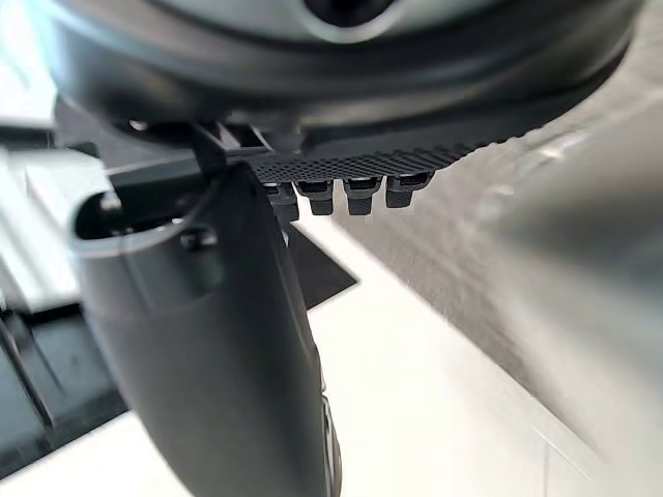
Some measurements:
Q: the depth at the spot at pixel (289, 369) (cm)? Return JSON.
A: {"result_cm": 6.4}
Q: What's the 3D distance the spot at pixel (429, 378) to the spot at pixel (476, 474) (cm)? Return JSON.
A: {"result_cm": 13.3}
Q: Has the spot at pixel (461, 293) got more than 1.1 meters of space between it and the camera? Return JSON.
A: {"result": false}
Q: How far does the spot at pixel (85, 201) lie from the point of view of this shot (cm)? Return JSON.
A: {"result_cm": 4.9}
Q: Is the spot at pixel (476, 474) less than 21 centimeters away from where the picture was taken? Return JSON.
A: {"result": false}
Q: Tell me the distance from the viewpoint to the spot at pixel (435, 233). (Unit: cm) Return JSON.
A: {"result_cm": 69.6}
